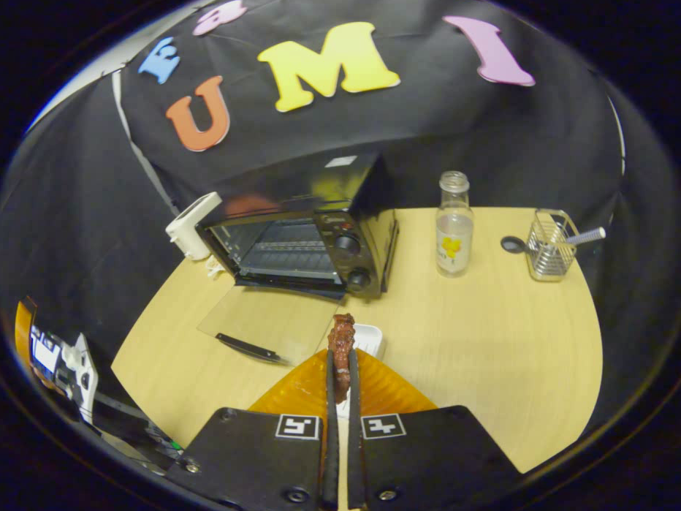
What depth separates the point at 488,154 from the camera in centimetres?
48.6

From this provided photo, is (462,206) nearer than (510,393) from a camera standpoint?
No

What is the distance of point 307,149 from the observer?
590 millimetres

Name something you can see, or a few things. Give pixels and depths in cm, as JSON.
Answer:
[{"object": "food", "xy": [341, 349], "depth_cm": 12.7}, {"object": "small white dish", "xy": [371, 339], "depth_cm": 31.4}, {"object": "door handle", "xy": [247, 348], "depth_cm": 31.5}, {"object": "rack", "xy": [292, 256], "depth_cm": 50.0}, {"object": "knob panel", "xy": [349, 259], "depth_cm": 33.6}]

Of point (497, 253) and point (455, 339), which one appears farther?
point (497, 253)

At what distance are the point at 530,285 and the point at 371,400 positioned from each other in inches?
15.86

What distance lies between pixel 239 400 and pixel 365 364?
12.81 inches

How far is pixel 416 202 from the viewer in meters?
0.649

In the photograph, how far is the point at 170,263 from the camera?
2.916 ft

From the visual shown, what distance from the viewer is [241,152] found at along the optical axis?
632 millimetres

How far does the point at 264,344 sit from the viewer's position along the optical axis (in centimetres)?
37.6

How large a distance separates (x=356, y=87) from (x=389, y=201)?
361 mm

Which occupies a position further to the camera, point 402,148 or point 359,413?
point 402,148

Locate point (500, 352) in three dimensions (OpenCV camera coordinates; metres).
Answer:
(0.227, 0.154, 0.250)

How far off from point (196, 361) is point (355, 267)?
0.401m

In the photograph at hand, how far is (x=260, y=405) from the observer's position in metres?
0.072

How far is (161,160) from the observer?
0.682m

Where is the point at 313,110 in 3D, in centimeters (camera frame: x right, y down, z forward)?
(-7.1, -43.7, 50.8)
